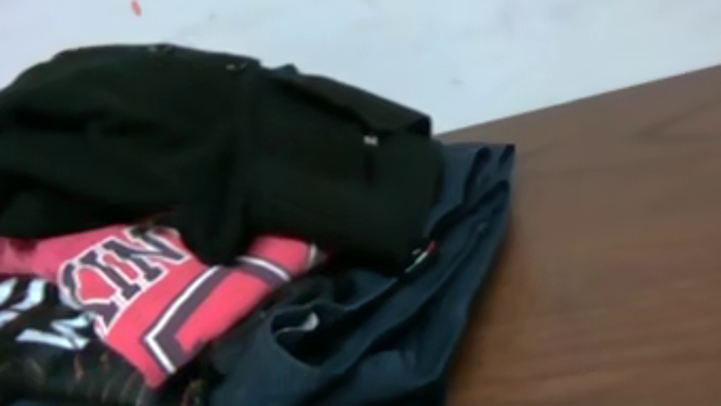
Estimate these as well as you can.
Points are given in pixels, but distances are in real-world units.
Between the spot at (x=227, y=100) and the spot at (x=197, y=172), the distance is 5 cm.
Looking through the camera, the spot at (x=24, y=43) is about 60 cm away.
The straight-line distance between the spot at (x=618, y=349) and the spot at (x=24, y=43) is 52 cm.
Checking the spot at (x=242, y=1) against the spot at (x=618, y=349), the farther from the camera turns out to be the spot at (x=242, y=1).
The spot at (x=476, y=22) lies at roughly 57 cm from the camera.
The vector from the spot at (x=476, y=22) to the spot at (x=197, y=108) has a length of 31 cm.
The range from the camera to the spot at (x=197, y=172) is 32 cm.
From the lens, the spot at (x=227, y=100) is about 34 cm away.
